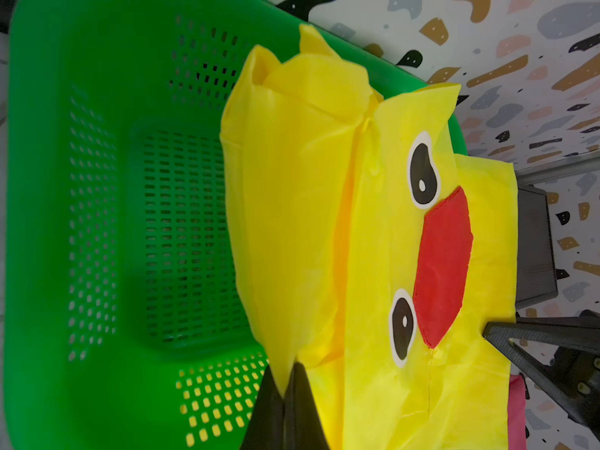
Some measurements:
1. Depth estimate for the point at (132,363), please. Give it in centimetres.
16.4 cm
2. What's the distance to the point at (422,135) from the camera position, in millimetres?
158 mm
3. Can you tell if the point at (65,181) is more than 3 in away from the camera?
yes
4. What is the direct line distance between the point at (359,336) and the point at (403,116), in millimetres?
108 mm
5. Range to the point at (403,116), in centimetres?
14.0 cm
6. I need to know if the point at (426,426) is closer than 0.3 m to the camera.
yes
